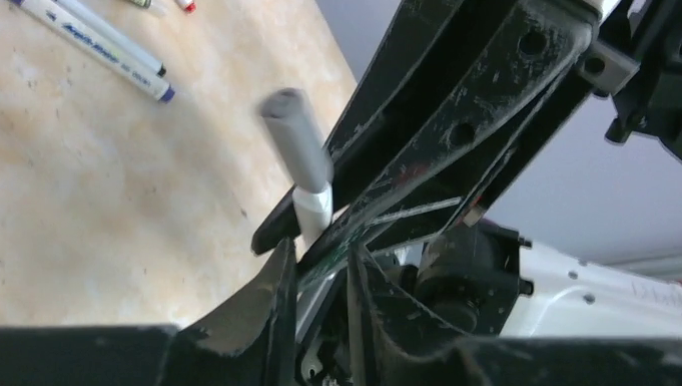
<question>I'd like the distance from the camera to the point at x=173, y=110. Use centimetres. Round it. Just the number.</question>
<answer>29</answer>
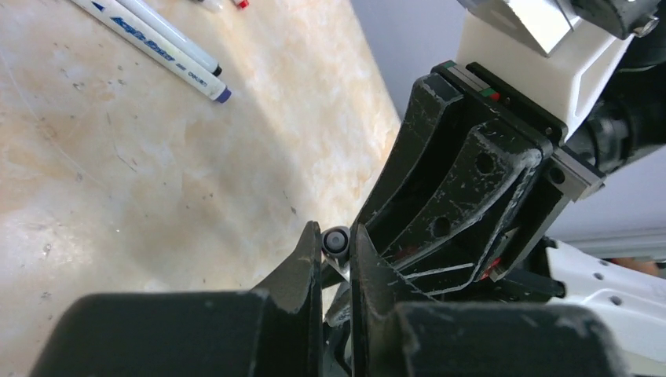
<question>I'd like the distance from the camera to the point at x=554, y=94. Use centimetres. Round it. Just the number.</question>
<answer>12</answer>
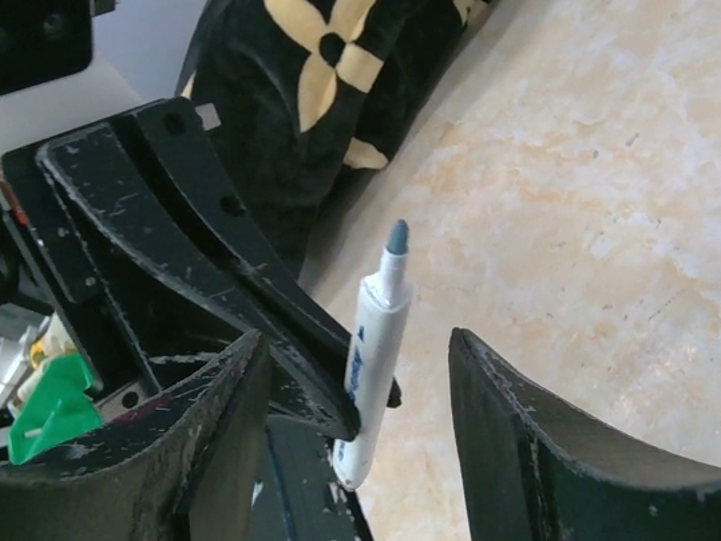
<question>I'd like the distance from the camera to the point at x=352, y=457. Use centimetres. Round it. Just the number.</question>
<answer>17</answer>
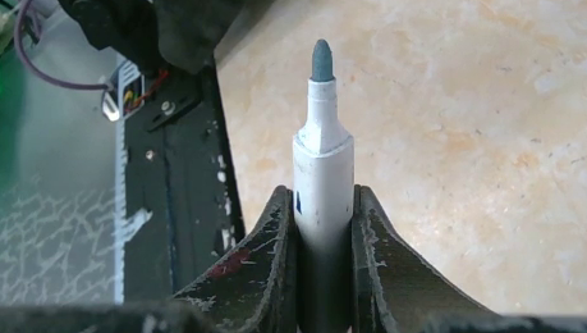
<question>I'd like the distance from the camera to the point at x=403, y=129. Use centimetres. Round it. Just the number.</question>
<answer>39</answer>
